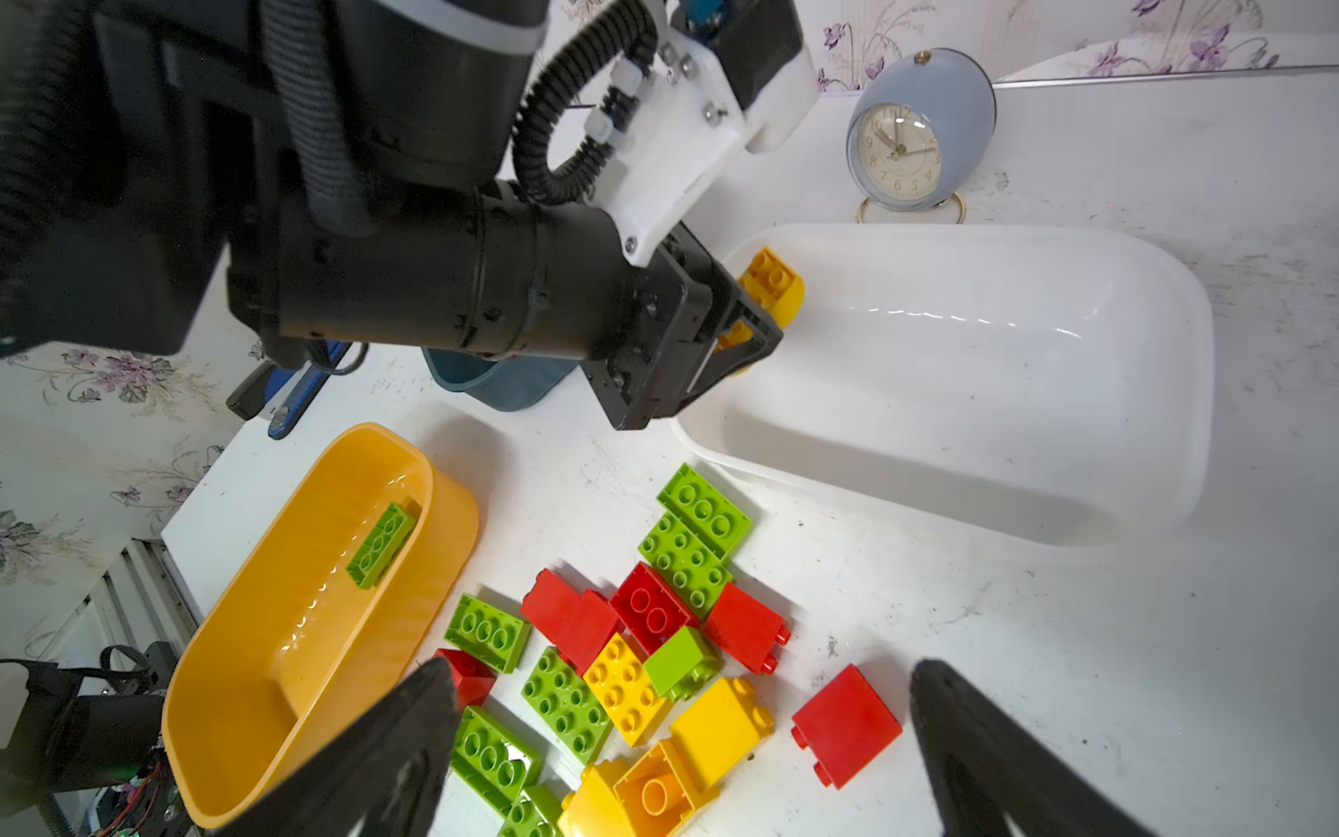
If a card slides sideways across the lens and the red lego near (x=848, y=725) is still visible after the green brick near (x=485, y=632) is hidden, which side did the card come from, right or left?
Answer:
left
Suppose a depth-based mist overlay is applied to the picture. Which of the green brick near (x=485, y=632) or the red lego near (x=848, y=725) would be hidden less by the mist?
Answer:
the red lego
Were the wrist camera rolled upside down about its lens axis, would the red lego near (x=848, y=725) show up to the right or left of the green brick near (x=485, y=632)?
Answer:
left
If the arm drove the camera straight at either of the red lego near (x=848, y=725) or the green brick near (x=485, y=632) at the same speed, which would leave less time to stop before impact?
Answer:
the red lego
